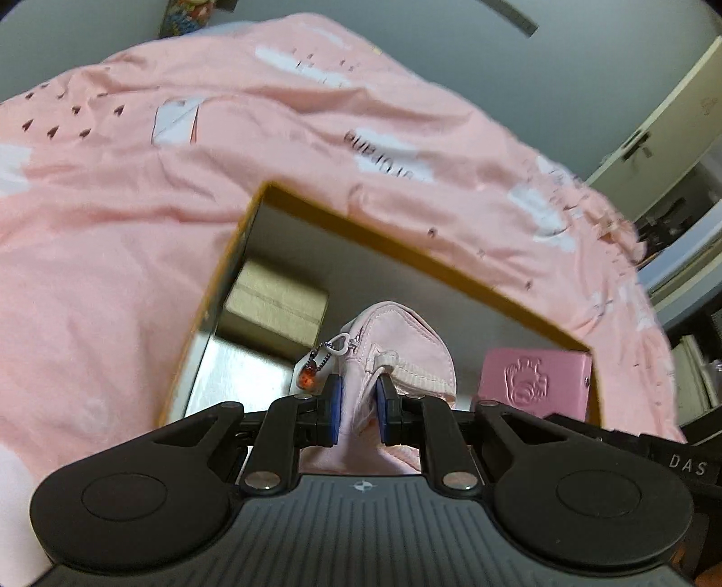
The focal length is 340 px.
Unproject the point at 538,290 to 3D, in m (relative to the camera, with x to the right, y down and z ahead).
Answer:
(0.261, -0.015, 0.452)

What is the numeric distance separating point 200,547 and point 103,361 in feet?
0.389

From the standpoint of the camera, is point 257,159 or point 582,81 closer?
point 257,159

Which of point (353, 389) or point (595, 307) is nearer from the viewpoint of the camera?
point (353, 389)

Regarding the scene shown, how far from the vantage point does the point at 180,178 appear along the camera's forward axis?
21.4 centimetres

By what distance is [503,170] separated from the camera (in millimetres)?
539

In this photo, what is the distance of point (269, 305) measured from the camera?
19.7cm

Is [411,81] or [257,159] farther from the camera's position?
[411,81]

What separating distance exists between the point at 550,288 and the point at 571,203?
53.3cm

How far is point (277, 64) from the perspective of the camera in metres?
0.406

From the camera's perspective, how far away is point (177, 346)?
16.1 centimetres

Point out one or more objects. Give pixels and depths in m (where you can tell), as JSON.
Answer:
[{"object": "small tan carton", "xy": [278, 307], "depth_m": 0.199}, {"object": "pink case", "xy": [533, 379], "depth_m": 0.183}, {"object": "pale pink zip pouch", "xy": [402, 334]}, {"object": "white cabinet", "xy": [668, 122]}, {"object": "open cardboard box", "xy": [406, 277], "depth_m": 0.213}]

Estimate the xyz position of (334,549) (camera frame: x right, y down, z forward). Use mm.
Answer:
(-5, 40, 43)

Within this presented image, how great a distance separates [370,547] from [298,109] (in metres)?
0.449

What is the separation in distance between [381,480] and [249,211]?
133 mm

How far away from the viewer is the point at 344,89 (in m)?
0.404

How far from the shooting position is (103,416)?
0.108 metres

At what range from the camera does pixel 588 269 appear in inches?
25.97
